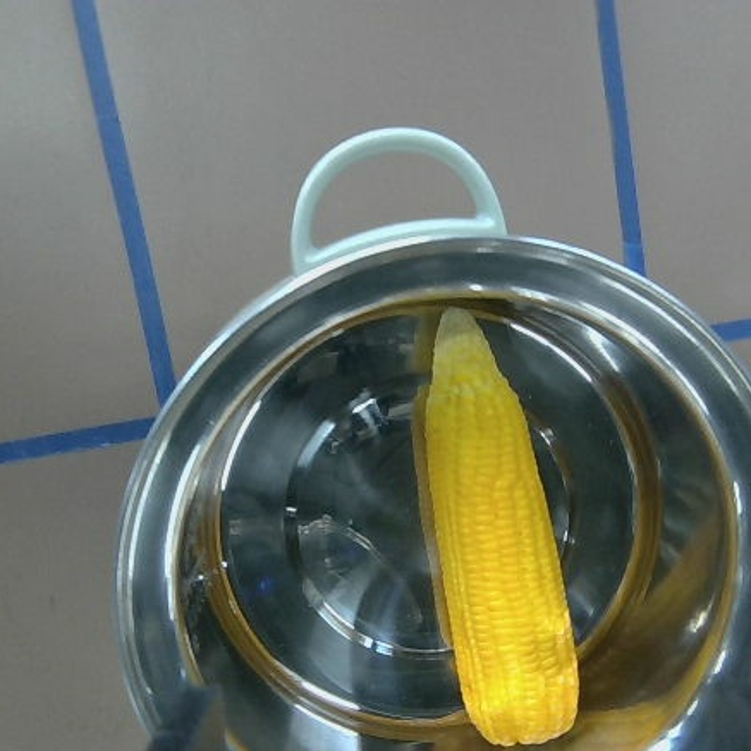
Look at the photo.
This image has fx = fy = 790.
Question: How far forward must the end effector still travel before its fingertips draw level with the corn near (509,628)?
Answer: 148mm.

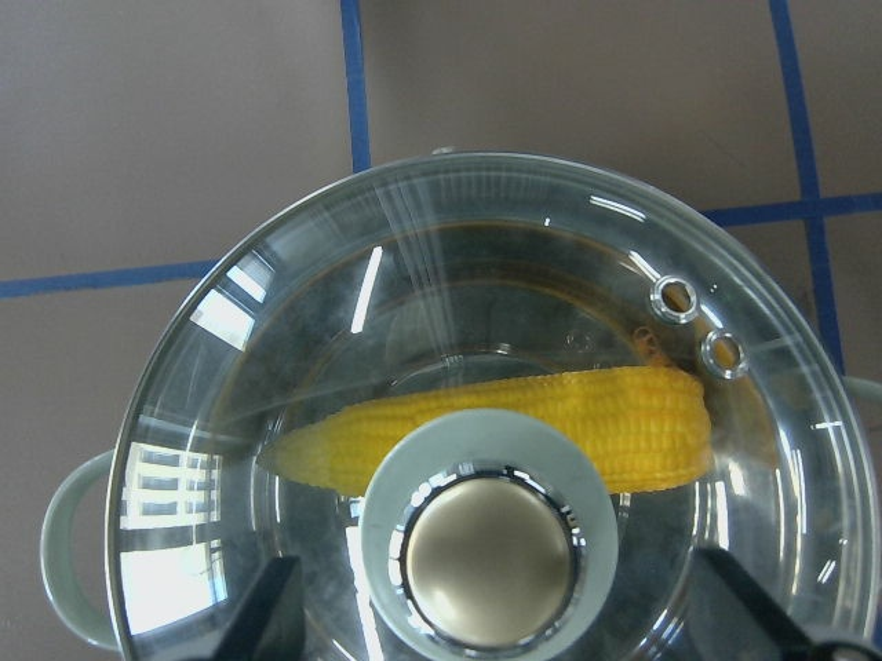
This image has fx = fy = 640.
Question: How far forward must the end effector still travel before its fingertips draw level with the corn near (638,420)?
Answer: 79mm.

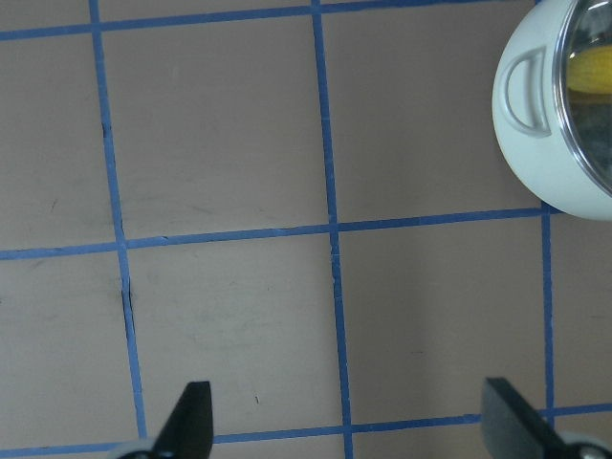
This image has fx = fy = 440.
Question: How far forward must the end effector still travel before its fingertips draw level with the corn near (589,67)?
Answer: 274mm.

